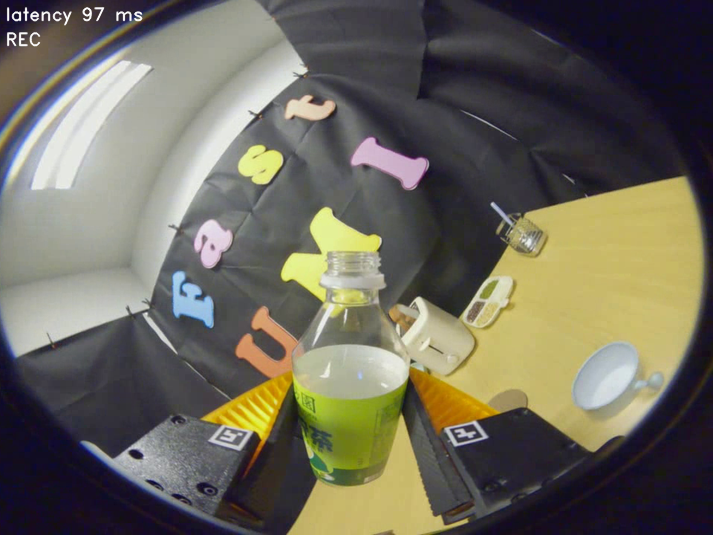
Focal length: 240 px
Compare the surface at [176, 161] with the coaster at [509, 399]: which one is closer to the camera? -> coaster at [509, 399]
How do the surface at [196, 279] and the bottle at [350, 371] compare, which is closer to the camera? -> bottle at [350, 371]
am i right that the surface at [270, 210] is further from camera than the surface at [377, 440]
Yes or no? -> Yes
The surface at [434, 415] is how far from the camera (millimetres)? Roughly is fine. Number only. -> 78
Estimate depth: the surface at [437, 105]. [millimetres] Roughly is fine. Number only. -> 744
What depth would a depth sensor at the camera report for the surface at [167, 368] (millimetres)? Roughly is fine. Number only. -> 735
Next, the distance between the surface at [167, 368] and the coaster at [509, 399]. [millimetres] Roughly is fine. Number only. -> 1253
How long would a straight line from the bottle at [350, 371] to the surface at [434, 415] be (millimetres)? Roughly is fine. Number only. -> 44
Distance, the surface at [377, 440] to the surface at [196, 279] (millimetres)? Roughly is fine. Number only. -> 1226
